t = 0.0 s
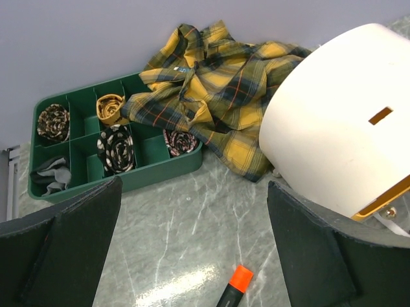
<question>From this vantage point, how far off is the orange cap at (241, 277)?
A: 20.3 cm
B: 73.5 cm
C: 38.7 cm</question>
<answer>C</answer>
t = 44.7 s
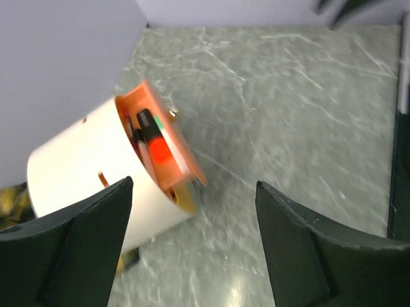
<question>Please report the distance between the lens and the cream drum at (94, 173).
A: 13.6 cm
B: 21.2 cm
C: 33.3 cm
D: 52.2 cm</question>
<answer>C</answer>
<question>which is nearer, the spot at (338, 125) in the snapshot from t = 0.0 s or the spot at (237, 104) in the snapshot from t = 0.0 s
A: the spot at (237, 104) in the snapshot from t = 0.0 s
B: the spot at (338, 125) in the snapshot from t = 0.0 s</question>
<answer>B</answer>
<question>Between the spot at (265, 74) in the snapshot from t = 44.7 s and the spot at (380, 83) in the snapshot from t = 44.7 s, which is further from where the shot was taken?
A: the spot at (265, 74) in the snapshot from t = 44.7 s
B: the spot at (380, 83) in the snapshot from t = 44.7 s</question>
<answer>A</answer>
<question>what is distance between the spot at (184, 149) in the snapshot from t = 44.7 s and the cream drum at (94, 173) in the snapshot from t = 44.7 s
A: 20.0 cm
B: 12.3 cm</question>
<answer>B</answer>
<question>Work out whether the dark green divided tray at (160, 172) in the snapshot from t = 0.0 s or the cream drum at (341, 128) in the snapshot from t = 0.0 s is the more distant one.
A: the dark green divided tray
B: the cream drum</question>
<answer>A</answer>
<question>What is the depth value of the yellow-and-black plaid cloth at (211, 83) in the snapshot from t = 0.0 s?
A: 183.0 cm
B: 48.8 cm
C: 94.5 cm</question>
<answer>B</answer>
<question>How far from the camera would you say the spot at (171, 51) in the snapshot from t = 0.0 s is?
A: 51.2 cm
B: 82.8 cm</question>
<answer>A</answer>
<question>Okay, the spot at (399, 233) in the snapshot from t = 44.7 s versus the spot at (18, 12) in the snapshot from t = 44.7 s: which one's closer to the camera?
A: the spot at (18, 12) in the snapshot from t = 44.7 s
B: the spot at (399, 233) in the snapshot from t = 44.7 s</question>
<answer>B</answer>
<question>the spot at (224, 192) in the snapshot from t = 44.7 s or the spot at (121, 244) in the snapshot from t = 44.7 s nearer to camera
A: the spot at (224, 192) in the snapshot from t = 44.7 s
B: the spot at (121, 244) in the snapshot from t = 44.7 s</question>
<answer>B</answer>
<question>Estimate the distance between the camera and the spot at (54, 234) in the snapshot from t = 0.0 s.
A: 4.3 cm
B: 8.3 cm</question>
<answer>B</answer>
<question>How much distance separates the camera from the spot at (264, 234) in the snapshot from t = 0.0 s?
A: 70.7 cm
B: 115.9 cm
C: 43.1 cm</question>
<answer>C</answer>
